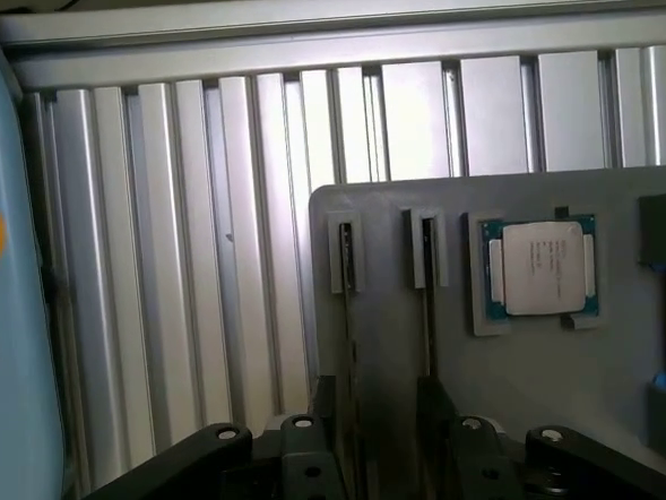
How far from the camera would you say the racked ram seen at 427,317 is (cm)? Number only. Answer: 21.4
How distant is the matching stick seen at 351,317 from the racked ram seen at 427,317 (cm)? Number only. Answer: 3.7
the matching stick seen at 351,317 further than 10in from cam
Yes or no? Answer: No
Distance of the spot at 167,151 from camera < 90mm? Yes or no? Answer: No
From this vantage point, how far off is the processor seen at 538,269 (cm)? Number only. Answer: 20.2
